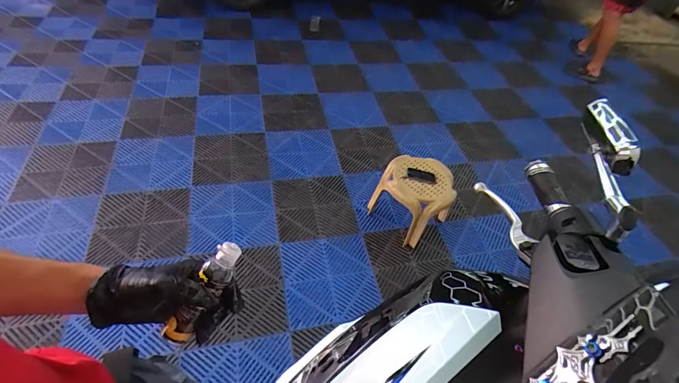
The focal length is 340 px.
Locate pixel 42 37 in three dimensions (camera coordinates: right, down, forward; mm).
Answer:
(-1779, -920, 2008)

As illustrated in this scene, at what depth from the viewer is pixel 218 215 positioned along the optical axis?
151.9 cm

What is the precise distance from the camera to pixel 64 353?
1.404ft

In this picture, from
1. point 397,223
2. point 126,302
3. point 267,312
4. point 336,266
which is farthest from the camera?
point 397,223

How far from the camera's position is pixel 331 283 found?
55.37 inches

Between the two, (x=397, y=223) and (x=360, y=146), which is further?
(x=360, y=146)

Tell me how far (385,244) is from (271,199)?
1.915ft

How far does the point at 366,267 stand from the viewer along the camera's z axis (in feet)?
4.733

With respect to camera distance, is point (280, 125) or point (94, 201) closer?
point (94, 201)

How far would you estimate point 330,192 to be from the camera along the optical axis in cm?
168.7

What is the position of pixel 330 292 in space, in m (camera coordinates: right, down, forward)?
(-0.037, 0.412, 1.376)

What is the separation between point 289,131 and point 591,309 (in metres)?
1.748

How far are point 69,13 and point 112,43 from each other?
1.316ft

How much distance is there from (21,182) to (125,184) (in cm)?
40.3

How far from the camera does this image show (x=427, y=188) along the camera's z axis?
1443mm

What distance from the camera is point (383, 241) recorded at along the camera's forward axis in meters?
1.581

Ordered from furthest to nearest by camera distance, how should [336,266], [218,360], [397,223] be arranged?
[397,223] > [336,266] > [218,360]

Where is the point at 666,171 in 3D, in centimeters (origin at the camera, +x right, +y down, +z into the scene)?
(186.0, -11.4, 191.2)

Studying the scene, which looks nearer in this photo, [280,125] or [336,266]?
[336,266]

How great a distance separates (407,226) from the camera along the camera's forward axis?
1618 millimetres

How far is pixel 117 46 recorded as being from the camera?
2023 mm

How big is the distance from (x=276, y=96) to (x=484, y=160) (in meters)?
1.290

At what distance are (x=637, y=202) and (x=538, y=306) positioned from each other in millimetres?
2255
